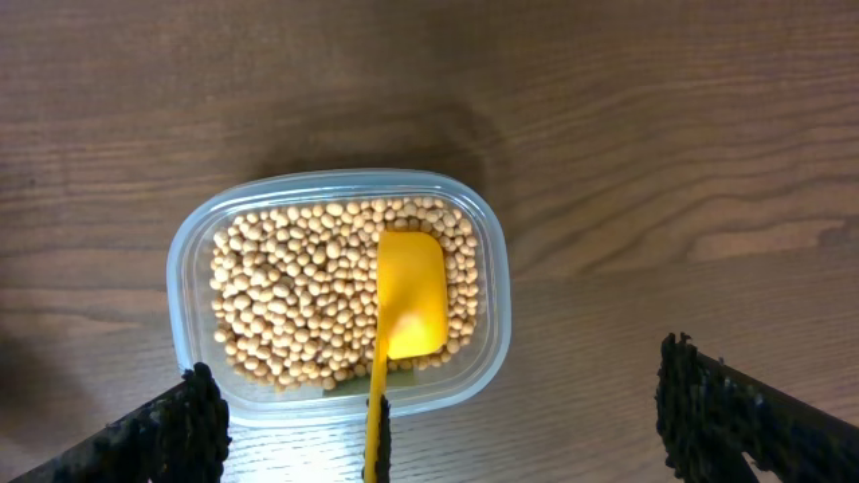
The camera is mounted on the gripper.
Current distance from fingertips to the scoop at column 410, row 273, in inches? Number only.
4.6
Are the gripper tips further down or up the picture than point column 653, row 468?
up
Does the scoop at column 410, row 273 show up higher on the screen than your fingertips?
yes
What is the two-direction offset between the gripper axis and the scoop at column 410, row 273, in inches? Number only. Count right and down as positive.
(-0.3, 1.2)
